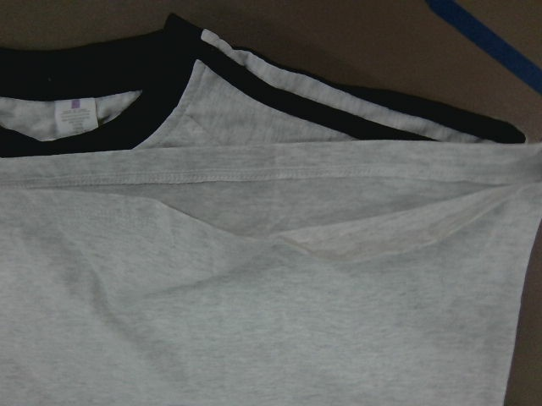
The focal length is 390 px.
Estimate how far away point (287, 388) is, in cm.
26.8
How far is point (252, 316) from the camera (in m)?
0.258
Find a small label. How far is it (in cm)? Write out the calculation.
Location: (76, 117)
Edges: (55, 119), (96, 114)
Size in pixels = sqrt((96 - 55)**2 + (119 - 114)**2) = 41 px
Physical size ~ 2.6 cm
Distance = focal length * physical size / size in pixels = 390 * 2.6 / 41 = 24.7 cm
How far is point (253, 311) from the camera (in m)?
0.257
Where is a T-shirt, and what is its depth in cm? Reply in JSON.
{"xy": [286, 264], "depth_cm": 24.8}
